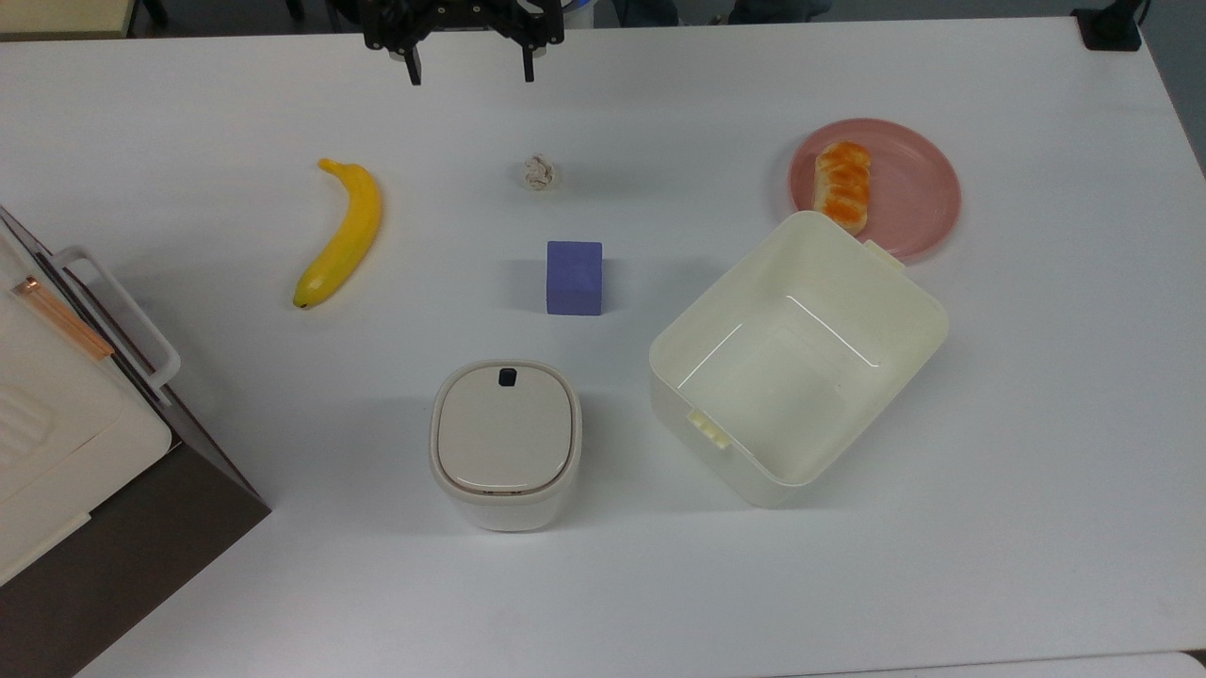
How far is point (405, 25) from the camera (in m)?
0.655
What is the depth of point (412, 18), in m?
0.635
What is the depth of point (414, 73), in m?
0.679
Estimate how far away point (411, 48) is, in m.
0.651
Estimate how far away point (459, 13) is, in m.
0.621
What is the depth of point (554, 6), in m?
0.619
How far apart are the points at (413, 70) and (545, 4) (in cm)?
12.8
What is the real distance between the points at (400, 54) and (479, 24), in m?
0.070
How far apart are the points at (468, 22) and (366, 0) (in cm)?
7.4
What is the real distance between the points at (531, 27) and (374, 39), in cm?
12.0
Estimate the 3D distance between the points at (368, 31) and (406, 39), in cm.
2.8
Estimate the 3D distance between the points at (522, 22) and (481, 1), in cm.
5.4
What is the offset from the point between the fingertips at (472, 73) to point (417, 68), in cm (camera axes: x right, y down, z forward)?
-4.4, -0.2, -0.8
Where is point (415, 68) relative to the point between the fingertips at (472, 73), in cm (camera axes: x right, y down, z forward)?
-4.3, 0.3, -2.3
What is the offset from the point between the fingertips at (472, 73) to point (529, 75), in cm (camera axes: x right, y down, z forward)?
4.8, 0.5, -1.1
